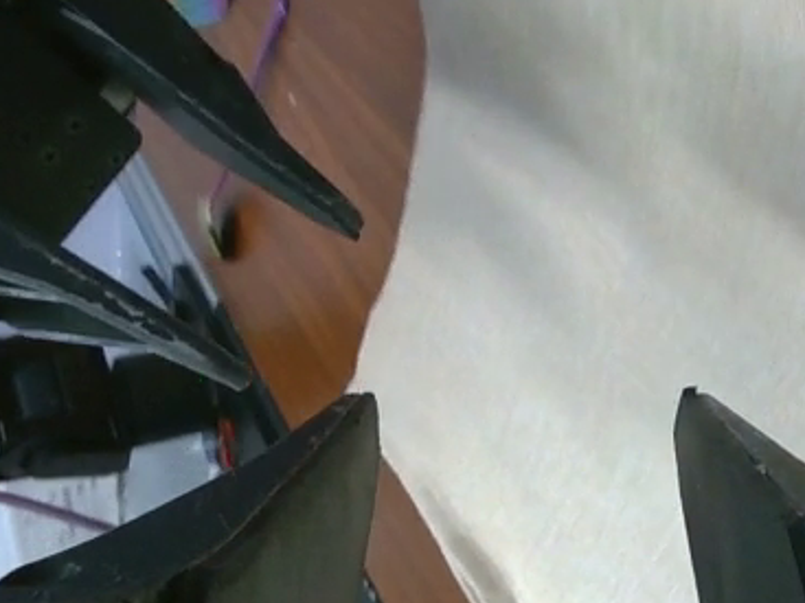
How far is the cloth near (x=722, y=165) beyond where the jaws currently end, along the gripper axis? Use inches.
Something like 3.0 in.
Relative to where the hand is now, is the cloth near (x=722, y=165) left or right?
I'd say right.
